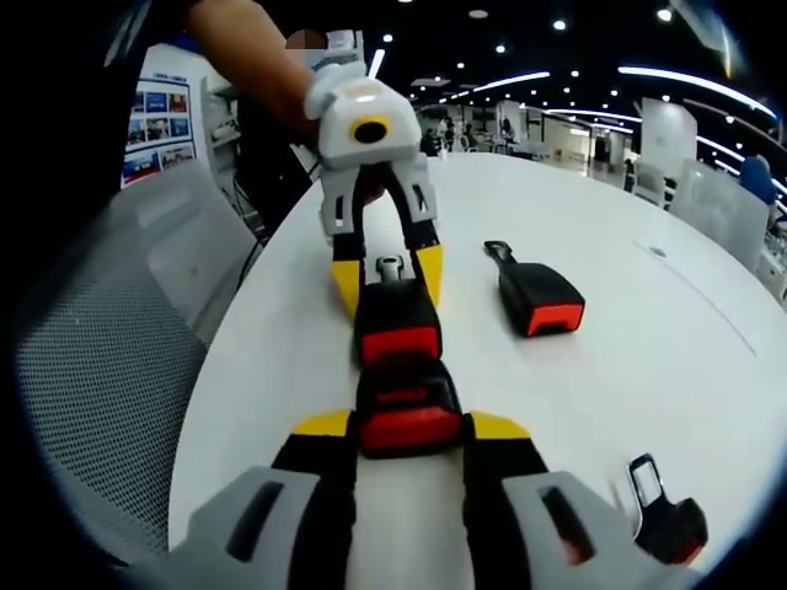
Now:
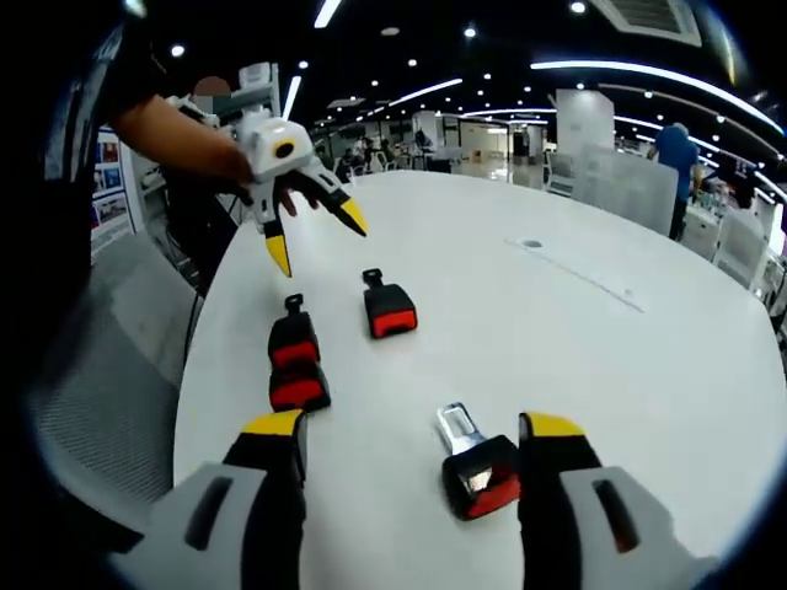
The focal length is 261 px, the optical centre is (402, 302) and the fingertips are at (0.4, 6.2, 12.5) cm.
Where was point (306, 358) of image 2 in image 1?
[424, 351]
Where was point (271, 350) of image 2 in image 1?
[360, 331]
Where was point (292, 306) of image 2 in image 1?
[387, 271]
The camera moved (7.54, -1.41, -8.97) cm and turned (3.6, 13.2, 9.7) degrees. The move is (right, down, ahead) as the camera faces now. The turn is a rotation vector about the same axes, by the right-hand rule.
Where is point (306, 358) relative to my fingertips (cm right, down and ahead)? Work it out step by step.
In image 1: (424, 351)
Lens distortion: too large to triangulate
Depth by eye ≈ 22.7 cm
Right of the camera ≈ -8.9 cm
Down from the camera ≈ 5.2 cm
From the fingertips = (right, down, depth) - fingertips = (-8.9, 5.2, 22.7) - (0.4, 6.2, 12.5) = (-9.3, -1.0, 10.2) cm
Between the fingers? no
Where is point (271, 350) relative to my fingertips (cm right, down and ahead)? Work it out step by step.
In image 1: (360, 331)
Lens distortion: too large to triangulate
Depth by eye ≈ 22.1 cm
Right of the camera ≈ -12.4 cm
Down from the camera ≈ 4.6 cm
From the fingertips = (right, down, depth) - fingertips = (-12.4, 4.6, 22.1) - (0.4, 6.2, 12.5) = (-12.8, -1.6, 9.6) cm
Between the fingers? no
